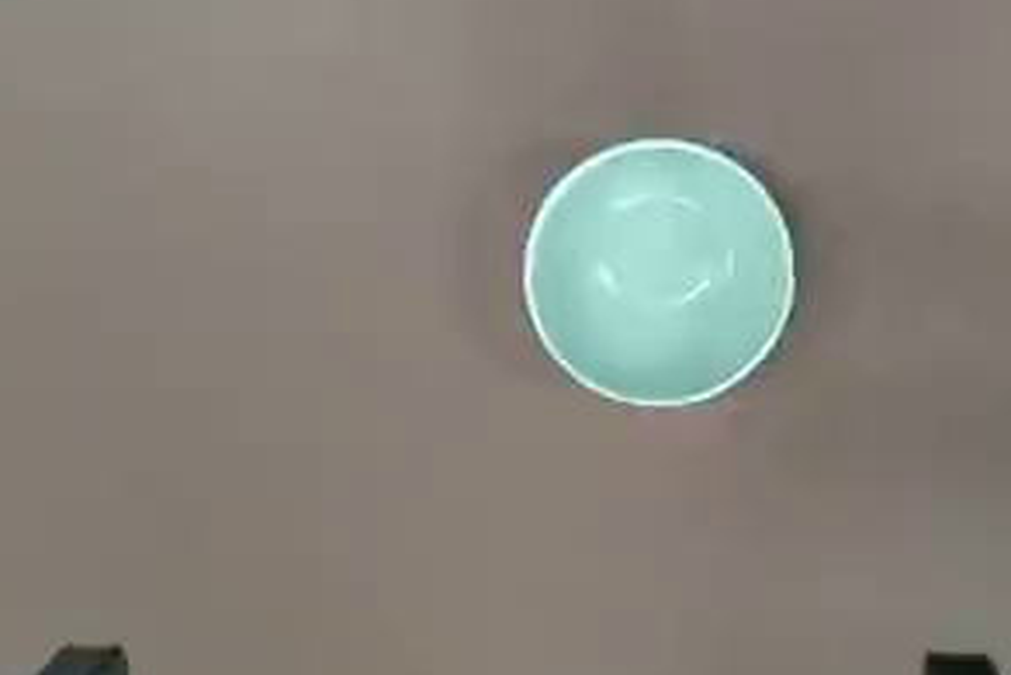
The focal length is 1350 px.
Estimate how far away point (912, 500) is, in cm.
66.3
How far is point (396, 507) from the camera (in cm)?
67.3
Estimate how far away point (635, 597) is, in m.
0.674
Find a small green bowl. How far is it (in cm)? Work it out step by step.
Location: (656, 264)
Edge pixels: (524, 273), (794, 273)
Span in pixels = 794 − 524 = 270 px
Actual span ≈ 12.4 cm
Distance = focal length × actual span ÷ span in pixels = 1350 × 12.4 ÷ 270 = 62.0 cm
